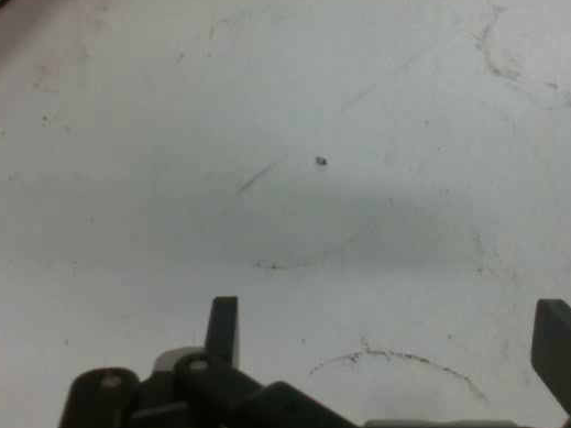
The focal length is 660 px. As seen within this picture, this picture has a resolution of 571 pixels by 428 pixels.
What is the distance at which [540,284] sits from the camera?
27.0 centimetres

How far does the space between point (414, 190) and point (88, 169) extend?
5.35 inches

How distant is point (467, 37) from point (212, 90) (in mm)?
109

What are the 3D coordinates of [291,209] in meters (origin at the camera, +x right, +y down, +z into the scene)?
(0.002, -0.002, 0.275)

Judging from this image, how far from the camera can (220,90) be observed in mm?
281

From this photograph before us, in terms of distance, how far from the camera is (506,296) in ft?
0.885

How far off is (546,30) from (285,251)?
143mm

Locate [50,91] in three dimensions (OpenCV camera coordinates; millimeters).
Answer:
(-100, -52, 281)

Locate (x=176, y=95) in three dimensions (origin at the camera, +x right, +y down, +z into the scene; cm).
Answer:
(-4.6, -5.1, 28.1)

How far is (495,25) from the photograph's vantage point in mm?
282

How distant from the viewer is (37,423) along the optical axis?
26.8 centimetres

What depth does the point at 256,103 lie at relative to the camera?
28.0cm

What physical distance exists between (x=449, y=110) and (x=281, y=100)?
0.070 m

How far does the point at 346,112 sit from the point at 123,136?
9.4 centimetres

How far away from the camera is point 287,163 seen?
0.908 ft

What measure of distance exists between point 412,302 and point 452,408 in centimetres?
4.4

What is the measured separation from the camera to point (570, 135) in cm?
27.6

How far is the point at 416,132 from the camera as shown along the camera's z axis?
0.277 meters
